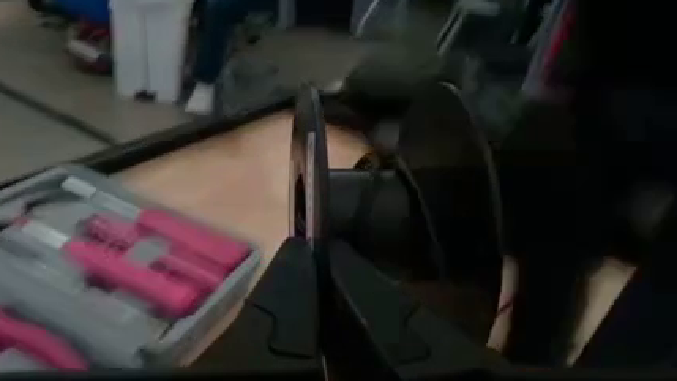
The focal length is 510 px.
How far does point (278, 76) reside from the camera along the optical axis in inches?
123.37

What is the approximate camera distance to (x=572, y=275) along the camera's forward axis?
0.134m

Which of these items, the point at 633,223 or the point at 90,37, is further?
the point at 90,37

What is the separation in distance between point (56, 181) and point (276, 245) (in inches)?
7.41

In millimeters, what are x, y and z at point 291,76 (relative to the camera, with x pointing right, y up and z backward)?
(-301, 705, -3150)

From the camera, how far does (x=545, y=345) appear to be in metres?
0.136

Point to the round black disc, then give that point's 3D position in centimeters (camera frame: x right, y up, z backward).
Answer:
(431, 214), at (2.4, -0.6, -13.7)

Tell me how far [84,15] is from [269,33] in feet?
4.625

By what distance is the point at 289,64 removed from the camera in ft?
11.026

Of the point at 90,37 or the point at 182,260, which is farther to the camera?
the point at 90,37

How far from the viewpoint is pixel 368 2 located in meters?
4.327

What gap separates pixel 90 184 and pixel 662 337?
39.3cm

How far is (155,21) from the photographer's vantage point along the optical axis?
250.1cm

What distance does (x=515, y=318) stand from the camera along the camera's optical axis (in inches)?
5.34

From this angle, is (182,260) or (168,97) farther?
(168,97)

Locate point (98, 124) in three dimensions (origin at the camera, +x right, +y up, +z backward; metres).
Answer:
(-1.198, 0.330, -2.420)

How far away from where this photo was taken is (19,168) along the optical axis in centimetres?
193.9

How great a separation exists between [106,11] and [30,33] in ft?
3.927
